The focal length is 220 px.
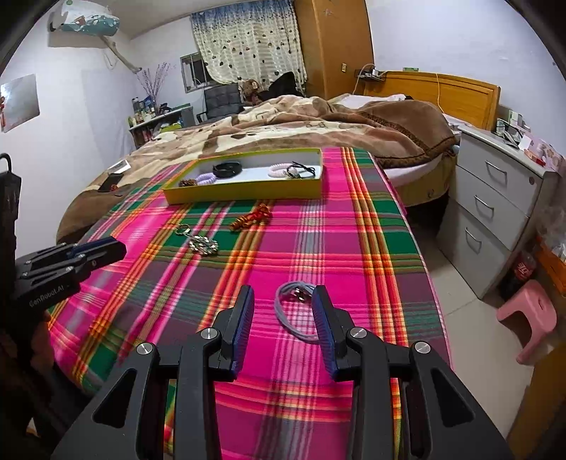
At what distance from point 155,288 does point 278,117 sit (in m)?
1.201

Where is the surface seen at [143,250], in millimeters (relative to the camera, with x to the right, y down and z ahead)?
(-201, 19, 271)

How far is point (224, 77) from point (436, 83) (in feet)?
7.570

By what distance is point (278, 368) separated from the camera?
0.138 m

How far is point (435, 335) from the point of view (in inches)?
5.24

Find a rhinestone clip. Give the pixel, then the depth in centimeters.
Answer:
(203, 245), 25.8 centimeters

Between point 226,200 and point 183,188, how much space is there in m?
0.083

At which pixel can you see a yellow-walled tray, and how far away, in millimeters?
[244,193], 331 millimeters

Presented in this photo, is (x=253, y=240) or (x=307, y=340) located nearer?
(x=307, y=340)

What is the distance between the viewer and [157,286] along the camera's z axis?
0.702 ft

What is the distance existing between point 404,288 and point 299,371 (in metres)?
0.120

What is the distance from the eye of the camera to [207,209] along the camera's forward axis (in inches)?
13.12

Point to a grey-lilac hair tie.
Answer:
(295, 306)

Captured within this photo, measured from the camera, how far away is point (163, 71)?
6.199ft

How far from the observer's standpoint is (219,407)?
11.5 centimetres

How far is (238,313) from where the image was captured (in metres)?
0.092

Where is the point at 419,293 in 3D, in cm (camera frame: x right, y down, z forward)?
(12.9, 5.3, 16.8)

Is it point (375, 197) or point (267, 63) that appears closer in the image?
point (375, 197)

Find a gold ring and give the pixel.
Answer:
(182,230)

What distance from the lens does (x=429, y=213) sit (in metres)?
0.959

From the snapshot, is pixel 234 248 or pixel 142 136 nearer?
pixel 234 248

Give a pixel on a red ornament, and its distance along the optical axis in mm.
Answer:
(253, 218), 286 mm

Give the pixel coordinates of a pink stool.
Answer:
(531, 314)
